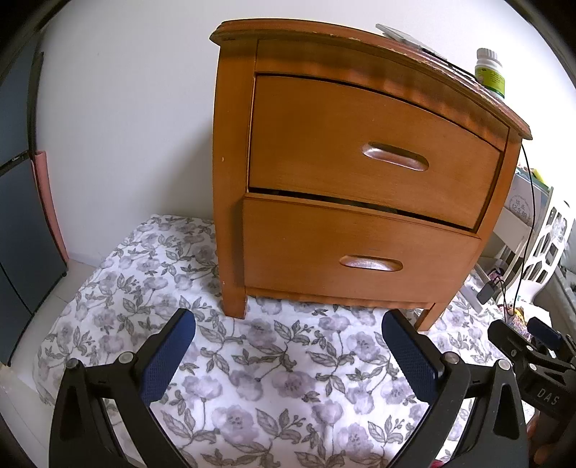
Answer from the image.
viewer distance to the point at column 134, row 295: 42.5 cm
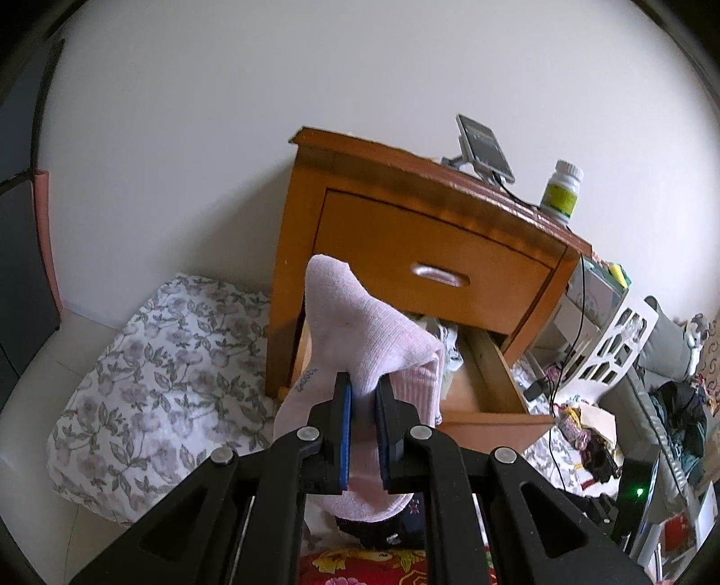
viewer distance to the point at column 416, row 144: 59.4 cm
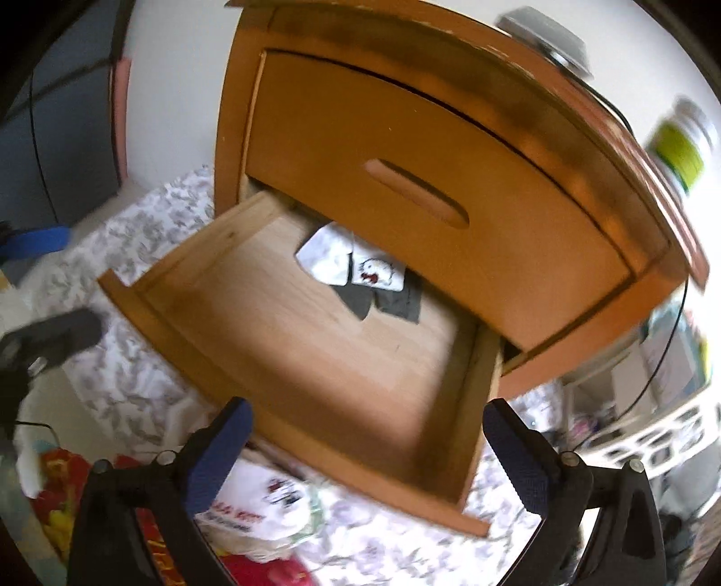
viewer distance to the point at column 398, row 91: 15.3 cm
